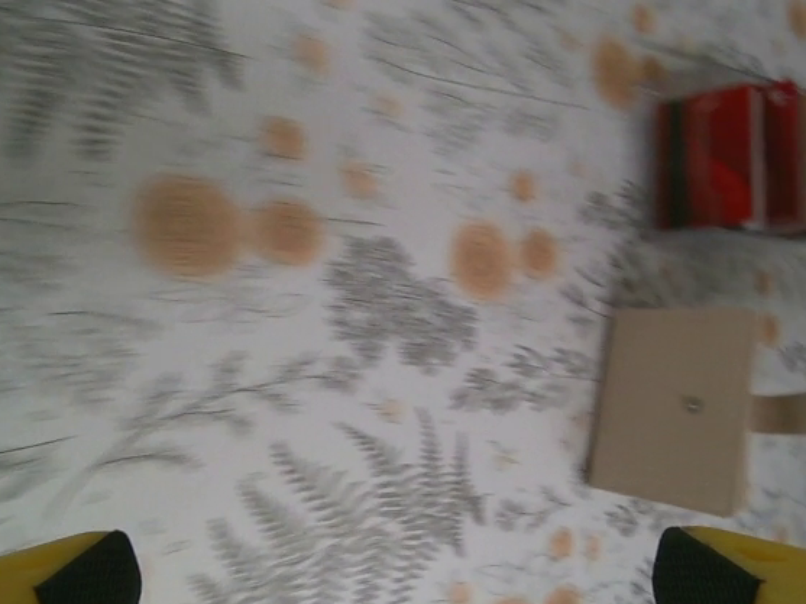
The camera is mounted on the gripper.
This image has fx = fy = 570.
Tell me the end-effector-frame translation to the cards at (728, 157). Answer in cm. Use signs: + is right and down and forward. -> [20.3, -2.9, 28.3]
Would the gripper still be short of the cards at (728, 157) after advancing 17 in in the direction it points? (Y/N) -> N
